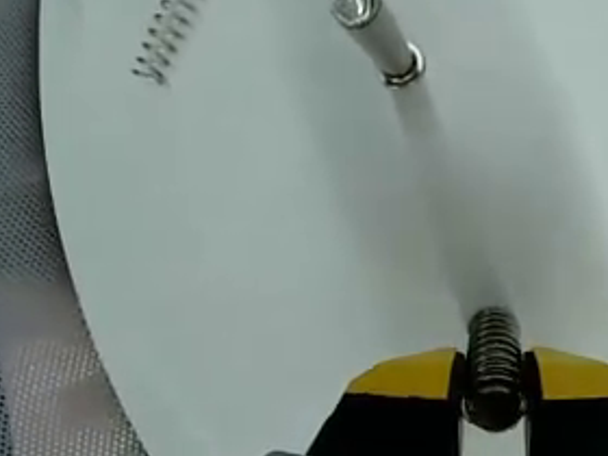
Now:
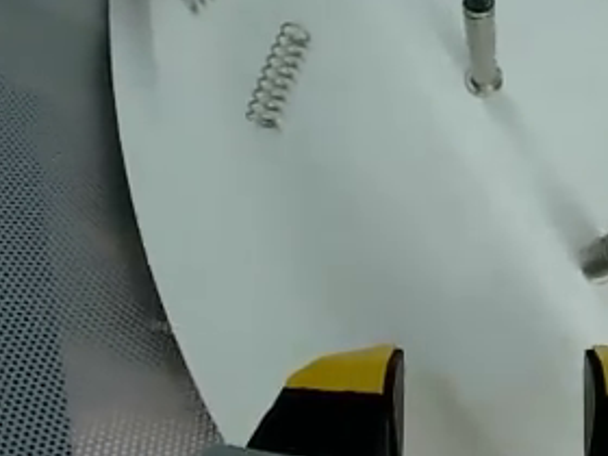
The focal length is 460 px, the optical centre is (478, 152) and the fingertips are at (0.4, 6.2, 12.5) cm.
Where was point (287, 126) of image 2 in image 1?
[175, 81]
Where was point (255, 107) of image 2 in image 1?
[144, 54]
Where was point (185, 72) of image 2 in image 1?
out of view
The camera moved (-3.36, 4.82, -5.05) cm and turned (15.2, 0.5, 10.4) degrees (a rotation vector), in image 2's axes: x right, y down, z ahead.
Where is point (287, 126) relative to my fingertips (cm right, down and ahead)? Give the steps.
In image 1: (175, 81)
Lens distortion: noticeable, but triangulation still works here
With the camera's turn undone = (175, 81) rotated by (-15.2, -0.5, -10.4) degrees = (169, 260)
Disparity in y = 260 − 126 = 134 px
Pixels from centre = 260 − 152 = 108 px
Depth = (focal length × move down − pixels from centre × move ahead) ÷ disparity = (460 × 4.82 − 108 × (-5.05)) ÷ 134 = (2217.2 − (-545.4)) ÷ 134 = 2762.6 ÷ 134 = 20.6 cm
Right of the camera ≈ -9.1 cm
Down from the camera ≈ -1.2 cm
From the fingertips = (right, down, depth) − fingertips = (-9.1, -1.2, 20.6) − (0.4, 6.2, 12.5) = (-9.5, -7.4, 8.1) cm
Between the fingers? no
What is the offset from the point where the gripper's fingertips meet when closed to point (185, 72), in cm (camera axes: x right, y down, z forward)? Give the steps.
In image 1: out of view, so can't triangulate
Depth ≈ 22.3 cm
Right of the camera ≈ -16.8 cm
Down from the camera ≈ -4.6 cm
From the fingertips = (right, down, depth) − fingertips = (-16.8, -4.6, 22.3) − (0.4, 6.2, 12.5) = (-17.2, -10.8, 9.8) cm
Between the fingers? no
